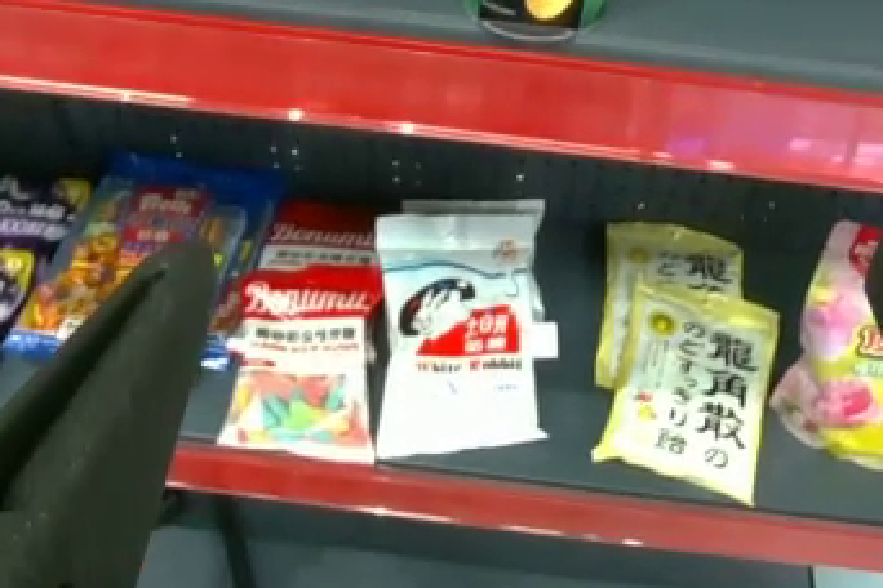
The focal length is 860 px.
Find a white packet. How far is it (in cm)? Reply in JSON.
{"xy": [460, 393], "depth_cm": 71.5}
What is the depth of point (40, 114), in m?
0.839
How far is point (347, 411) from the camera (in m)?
0.711
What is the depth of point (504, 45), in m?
0.361
